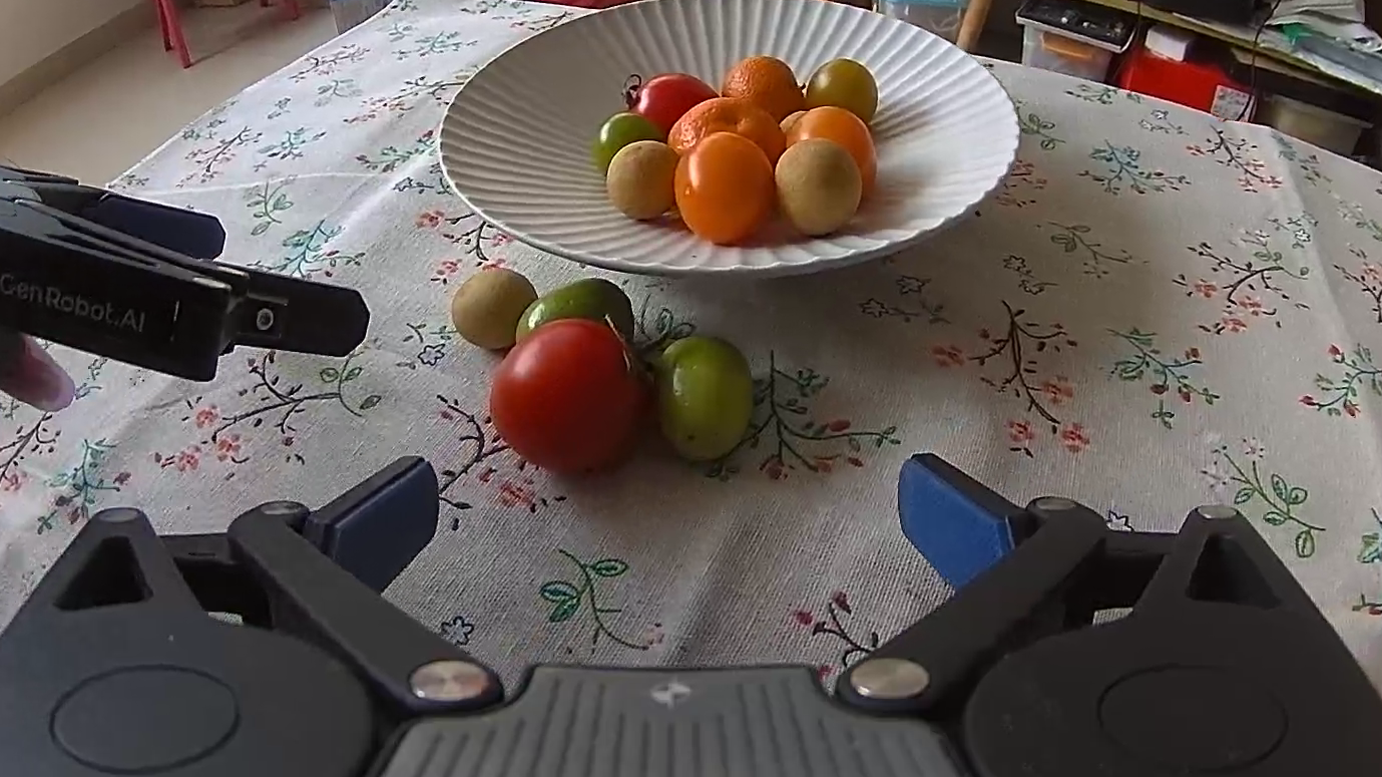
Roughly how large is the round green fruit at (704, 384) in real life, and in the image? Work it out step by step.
Real span ≈ 3.2 cm
Edge pixels: (704, 337), (704, 461)
Span in the image = 461 - 337 = 124 px
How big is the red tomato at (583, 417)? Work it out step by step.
Real span ≈ 3.9 cm
Edge pixels: (525, 338), (617, 463)
Span in the image = sqrt((617 - 525)^2 + (463 - 338)^2) = 155 px
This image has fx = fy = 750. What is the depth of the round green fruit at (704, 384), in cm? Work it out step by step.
Distance from the camera = focal length * real span / span in the image = 750 * 3.2 / 124 = 19.4 cm
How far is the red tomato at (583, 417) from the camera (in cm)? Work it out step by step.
Distance from the camera = focal length * real span / span in the image = 750 * 3.9 / 155 = 18.9 cm
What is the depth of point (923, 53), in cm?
29.6
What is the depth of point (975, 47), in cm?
110.5
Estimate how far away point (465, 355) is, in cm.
23.1
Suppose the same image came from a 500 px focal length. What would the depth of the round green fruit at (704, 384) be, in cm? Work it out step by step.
Distance from the camera = focal length * real span / span in the image = 500 * 3.2 / 124 = 12.9 cm
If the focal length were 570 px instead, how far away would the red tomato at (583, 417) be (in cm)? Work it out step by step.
Distance from the camera = focal length * real span / span in the image = 570 * 3.9 / 155 = 14.3 cm
